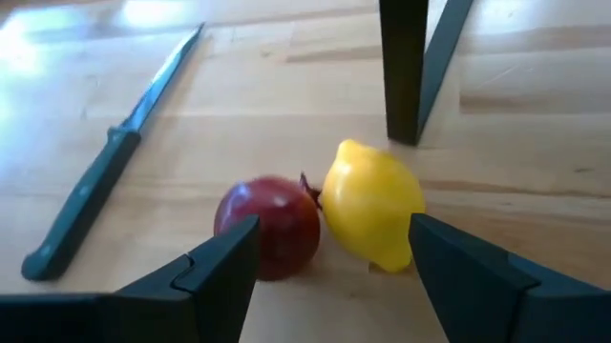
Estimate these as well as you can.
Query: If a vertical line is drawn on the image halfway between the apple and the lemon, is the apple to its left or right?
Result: left
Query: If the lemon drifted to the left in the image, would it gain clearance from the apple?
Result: no
